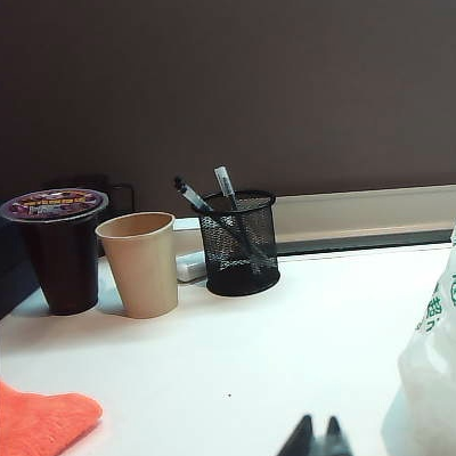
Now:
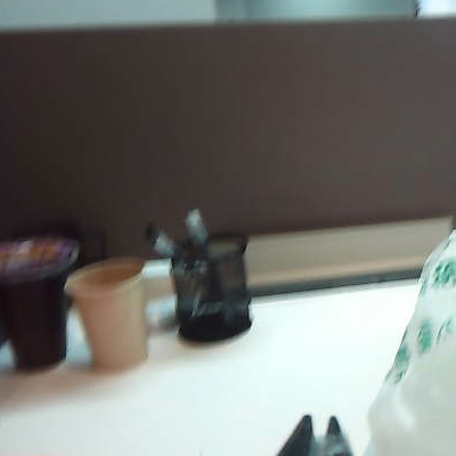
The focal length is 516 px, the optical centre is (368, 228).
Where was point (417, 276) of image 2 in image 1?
[446, 239]
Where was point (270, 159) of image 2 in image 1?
[300, 115]
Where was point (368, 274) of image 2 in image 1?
[395, 236]
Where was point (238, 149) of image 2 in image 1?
[268, 105]
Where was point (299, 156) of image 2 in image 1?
[329, 114]
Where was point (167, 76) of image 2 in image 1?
[198, 27]
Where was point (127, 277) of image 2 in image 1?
[157, 225]
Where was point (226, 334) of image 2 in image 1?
[254, 288]
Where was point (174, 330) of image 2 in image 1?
[203, 281]
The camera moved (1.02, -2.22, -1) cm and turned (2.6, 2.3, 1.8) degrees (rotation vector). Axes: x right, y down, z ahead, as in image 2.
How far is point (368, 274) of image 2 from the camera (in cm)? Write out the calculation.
Match in image 1: (395, 236)
Lens distortion: small
With the camera's turn undone = (395, 236) rotated by (-2.6, -2.3, -1.8) degrees = (375, 259)
Disparity in y = 259 − 274 = -15 px
Pixels from centre = 259 − 228 = 31 px
Depth = (focal length × move down − pixels from centre × move ahead) ÷ disparity = (516 × (-2.22) − 31 × (-1)) ÷ (-15) = (-1145.52 − (-31)) ÷ (-15) = -1114.52 ÷ (-15) = 74.3 cm
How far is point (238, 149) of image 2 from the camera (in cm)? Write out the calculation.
Match in image 1: (268, 105)
Lens distortion: small
With the camera's turn undone = (268, 105) rotated by (-2.6, -2.3, -1.8) degrees = (244, 132)
Disparity in y = 132 − 149 = -17 px
Pixels from centre = 132 − 228 = -96 px
Depth = (focal length × move down − pixels from centre × move ahead) ÷ disparity = (516 × (-2.22) − (-96) × (-1)) ÷ (-17) = (-1145.52 − 96) ÷ (-17) = -1241.52 ÷ (-17) = 73.0 cm
